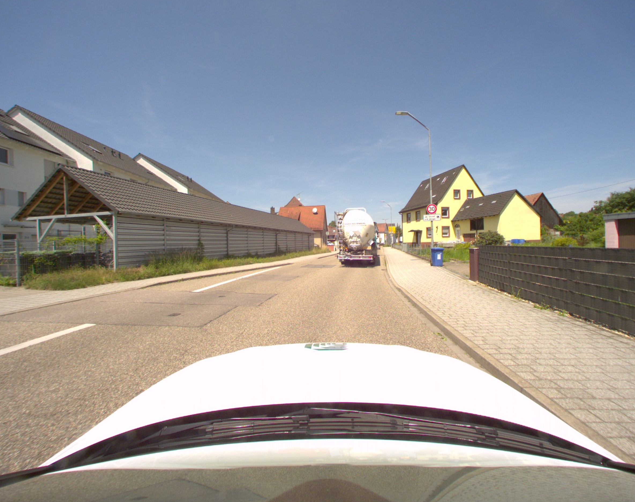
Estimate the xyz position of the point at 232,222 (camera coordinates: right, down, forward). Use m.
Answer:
(-6.10, -2.06, 18.66)

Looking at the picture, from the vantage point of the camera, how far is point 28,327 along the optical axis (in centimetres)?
507

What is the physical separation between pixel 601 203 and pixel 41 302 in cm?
8498

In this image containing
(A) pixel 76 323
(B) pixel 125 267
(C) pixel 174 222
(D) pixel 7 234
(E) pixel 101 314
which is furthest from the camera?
(D) pixel 7 234

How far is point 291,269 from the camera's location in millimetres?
16103

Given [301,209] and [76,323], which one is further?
[301,209]

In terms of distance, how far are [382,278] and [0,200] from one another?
24.4 m

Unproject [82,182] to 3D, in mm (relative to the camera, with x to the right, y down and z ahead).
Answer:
(-10019, -2880, 11219)

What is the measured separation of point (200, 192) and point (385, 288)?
35386 millimetres

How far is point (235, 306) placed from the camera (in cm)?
665

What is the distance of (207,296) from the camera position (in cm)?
788

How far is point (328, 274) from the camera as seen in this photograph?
13.5 m

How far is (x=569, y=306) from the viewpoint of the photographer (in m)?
4.72

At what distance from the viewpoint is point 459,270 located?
12.5 metres

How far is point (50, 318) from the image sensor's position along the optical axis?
5639mm

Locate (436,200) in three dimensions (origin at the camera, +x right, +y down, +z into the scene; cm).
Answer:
(1767, -734, 3803)

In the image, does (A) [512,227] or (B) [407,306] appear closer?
(B) [407,306]

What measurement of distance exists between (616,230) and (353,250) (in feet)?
59.2

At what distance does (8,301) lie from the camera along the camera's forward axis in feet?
22.7

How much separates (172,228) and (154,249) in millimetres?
1522

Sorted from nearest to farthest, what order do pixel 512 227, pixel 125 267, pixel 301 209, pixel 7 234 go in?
pixel 125 267 < pixel 7 234 < pixel 512 227 < pixel 301 209

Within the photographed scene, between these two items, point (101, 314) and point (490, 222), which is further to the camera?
point (490, 222)

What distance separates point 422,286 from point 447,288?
96cm
